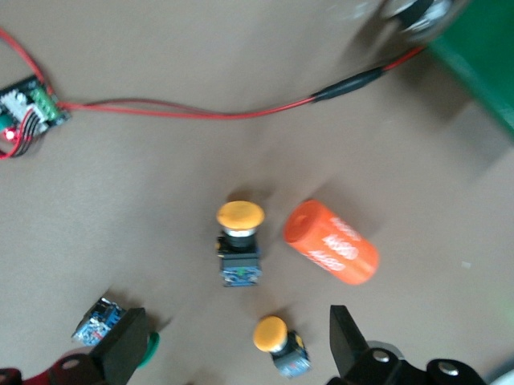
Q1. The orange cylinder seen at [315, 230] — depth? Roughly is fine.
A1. about 10 inches

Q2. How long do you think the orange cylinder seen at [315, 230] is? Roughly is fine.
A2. about 4 inches

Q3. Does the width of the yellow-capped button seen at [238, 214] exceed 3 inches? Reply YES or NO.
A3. NO

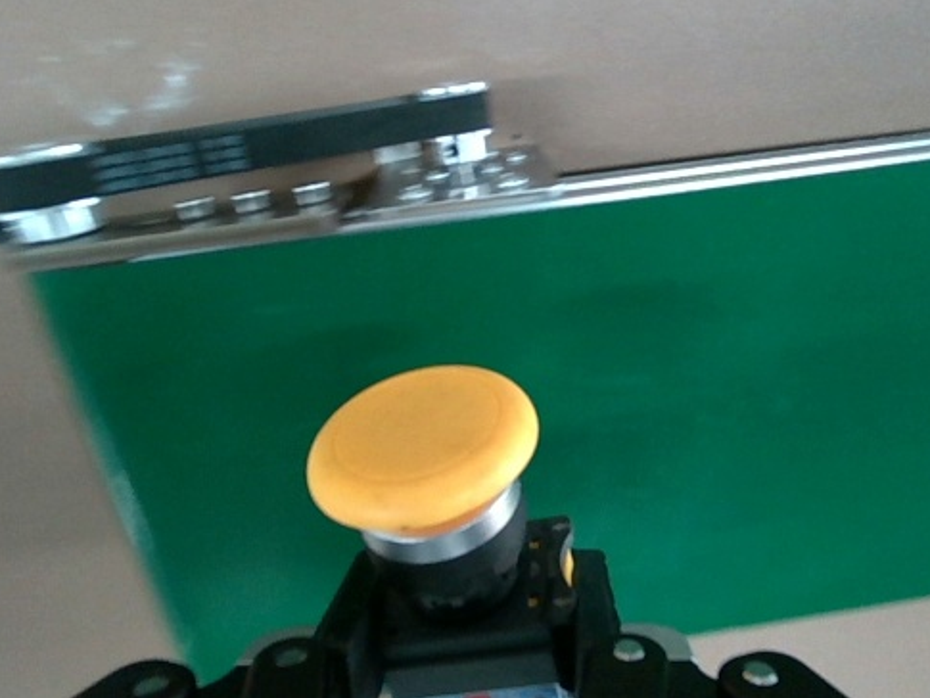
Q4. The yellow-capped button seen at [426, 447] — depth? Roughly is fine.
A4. about 5 inches

